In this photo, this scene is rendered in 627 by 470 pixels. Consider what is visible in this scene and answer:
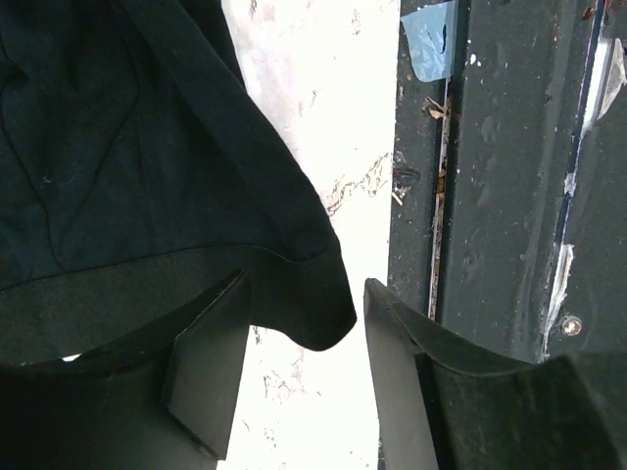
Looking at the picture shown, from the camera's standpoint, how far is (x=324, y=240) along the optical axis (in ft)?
0.54

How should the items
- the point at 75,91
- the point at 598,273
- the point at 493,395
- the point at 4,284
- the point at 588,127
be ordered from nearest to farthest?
the point at 493,395
the point at 75,91
the point at 4,284
the point at 588,127
the point at 598,273

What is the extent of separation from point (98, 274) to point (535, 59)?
22.0 centimetres

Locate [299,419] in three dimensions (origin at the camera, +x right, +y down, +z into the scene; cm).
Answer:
(-0.9, 10.1, 21.4)

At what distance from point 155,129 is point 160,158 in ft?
0.04

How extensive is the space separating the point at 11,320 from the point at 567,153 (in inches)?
10.65

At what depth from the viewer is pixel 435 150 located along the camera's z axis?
19.6 cm

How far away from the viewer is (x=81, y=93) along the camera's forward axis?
5.59 inches

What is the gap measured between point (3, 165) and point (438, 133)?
0.19 m

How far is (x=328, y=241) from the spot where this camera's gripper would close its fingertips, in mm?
26

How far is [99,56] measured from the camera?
0.14 metres

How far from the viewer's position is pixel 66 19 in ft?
0.44

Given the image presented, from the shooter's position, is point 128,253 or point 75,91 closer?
point 75,91

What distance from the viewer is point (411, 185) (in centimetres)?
20.0

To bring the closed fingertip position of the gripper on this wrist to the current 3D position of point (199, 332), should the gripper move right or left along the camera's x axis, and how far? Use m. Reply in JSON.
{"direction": "left", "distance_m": 0.020}

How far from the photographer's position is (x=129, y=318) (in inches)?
6.99

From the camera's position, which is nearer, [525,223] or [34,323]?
[34,323]

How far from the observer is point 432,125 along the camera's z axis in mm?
192

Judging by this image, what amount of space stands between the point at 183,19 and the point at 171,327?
0.11 meters

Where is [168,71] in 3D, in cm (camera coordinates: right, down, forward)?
(-5.6, -6.3, 14.3)

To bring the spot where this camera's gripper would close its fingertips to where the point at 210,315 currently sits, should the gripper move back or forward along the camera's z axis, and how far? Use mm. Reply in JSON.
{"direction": "back", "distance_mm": 52}

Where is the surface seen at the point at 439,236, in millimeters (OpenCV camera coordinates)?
(65, -2, 203)

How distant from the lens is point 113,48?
14.2 cm

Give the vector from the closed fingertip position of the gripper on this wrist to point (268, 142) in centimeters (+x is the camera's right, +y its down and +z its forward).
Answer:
(-1.2, -5.7, 0.3)

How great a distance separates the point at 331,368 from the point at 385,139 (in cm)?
12.2

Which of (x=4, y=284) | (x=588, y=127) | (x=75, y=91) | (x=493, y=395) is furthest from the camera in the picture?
(x=588, y=127)

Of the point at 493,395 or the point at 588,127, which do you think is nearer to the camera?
the point at 493,395
